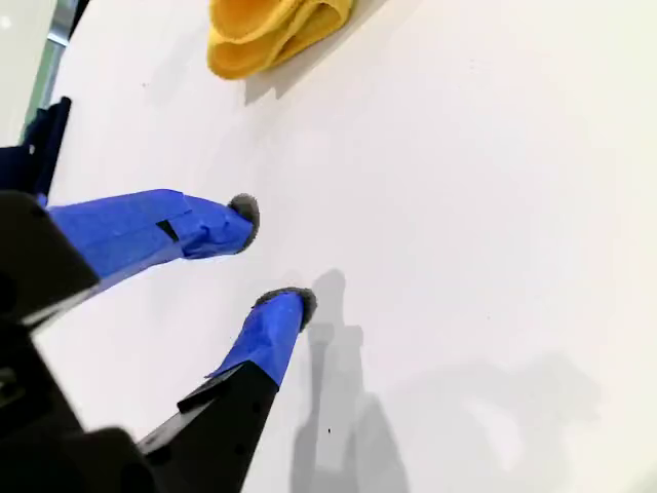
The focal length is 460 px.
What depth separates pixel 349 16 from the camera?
0.23 m

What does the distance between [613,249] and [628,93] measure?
4.5 centimetres

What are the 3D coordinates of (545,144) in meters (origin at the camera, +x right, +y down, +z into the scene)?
(0.065, -0.031, 0.143)

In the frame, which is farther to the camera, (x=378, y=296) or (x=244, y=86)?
(x=244, y=86)

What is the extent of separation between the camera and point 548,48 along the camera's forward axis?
150 millimetres

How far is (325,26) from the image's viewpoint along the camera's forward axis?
0.24 meters

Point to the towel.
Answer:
[272,35]

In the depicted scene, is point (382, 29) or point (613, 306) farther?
point (382, 29)

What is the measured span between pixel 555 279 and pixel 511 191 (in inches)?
1.23

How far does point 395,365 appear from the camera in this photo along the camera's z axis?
0.545 ft

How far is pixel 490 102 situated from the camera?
0.16 m

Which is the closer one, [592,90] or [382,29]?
[592,90]

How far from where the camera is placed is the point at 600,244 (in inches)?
4.95

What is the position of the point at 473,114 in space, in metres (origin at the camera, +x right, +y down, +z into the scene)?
(0.050, -0.046, 0.165)

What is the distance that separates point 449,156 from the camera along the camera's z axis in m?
0.17

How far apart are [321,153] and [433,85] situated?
63mm

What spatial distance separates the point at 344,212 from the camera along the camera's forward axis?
0.656ft

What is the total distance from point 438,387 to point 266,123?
176mm
